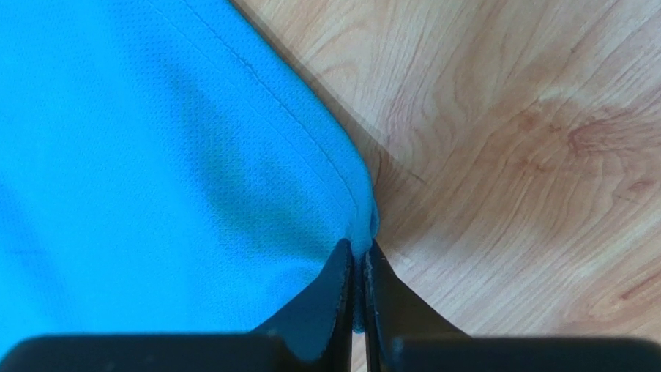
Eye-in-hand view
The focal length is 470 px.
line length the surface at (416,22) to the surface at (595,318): 101 mm
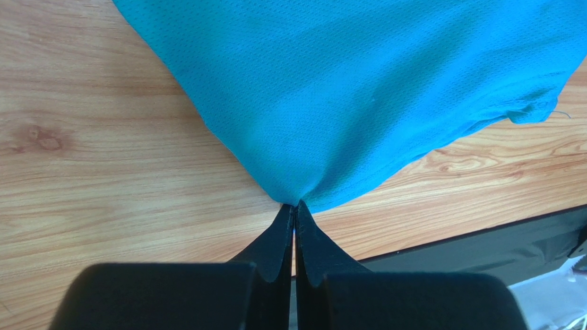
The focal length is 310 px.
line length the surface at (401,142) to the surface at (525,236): 226 mm
